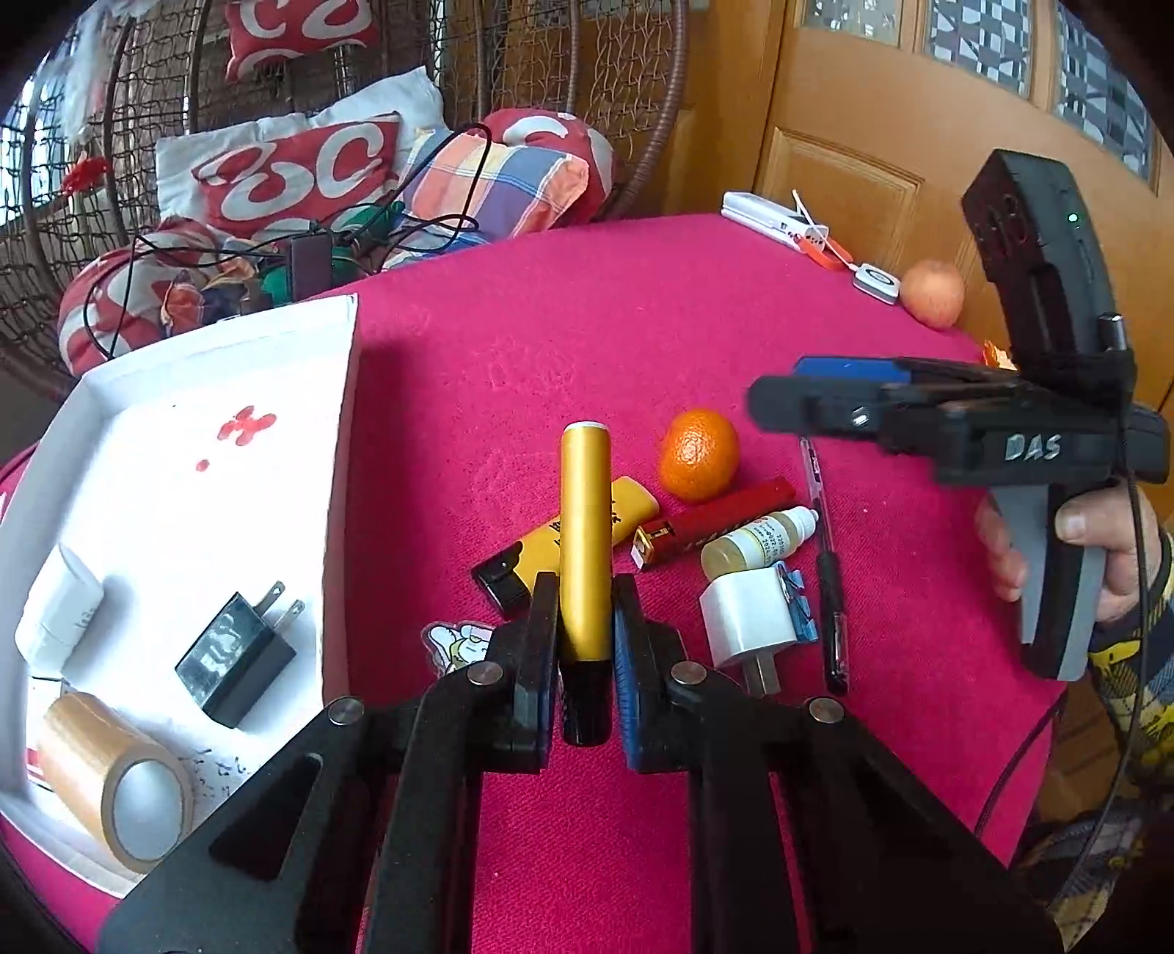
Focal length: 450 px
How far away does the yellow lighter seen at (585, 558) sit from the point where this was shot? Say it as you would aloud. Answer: Ten centimetres.
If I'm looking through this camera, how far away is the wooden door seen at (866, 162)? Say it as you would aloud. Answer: Forty centimetres.
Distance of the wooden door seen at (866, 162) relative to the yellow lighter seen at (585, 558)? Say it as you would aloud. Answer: Sixty-six centimetres.
